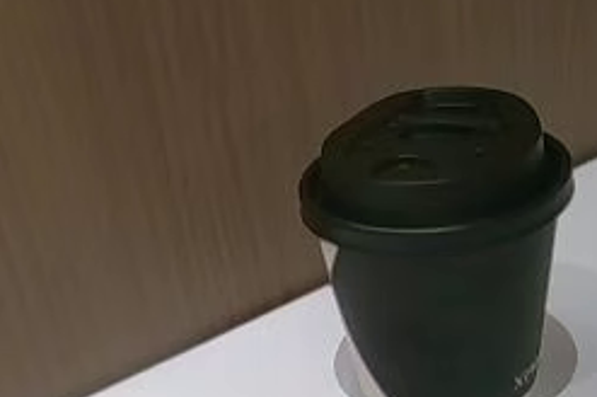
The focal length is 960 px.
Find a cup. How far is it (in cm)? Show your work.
Position in the image: (438, 260)
Edges: (337, 297), (567, 207)
Apparent size = sqrt((567 - 337)**2 + (297 - 207)**2) = 247 px
Actual size ~ 7.8 cm
Depth = focal length * actual size / apparent size = 960 * 7.8 / 247 = 30.3 cm
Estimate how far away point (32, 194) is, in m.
0.378
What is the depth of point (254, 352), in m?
0.425
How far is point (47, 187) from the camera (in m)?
0.380
